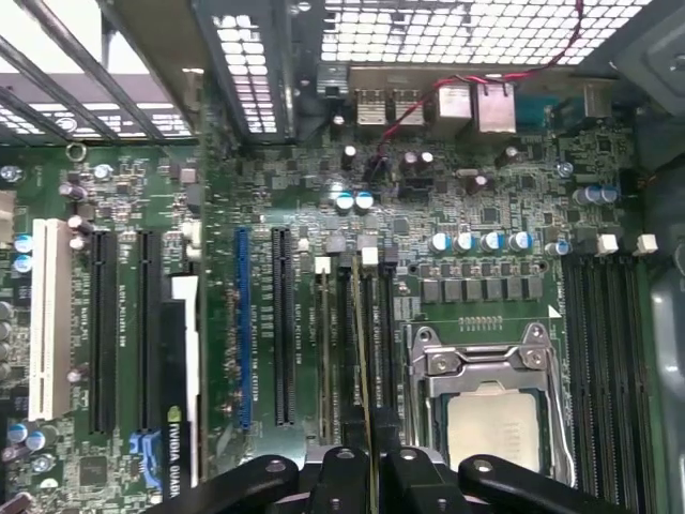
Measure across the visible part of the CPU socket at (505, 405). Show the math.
Actual size ≈ 7.5 cm
Opposite edges: (406, 409), (559, 403)
Size in pixels = √((559 - 406)² + (409 - 403)²) = 153 px
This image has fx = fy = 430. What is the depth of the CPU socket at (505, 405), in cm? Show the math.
Distance from the camera = focal length × actual size / size in pixels = 430 × 7.5 / 153 = 21.1 cm
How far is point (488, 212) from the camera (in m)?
0.212
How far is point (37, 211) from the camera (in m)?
0.196
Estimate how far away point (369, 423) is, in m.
0.141
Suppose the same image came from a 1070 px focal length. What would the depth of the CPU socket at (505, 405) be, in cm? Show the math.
Distance from the camera = focal length × actual size / size in pixels = 1070 × 7.5 / 153 = 52.5 cm
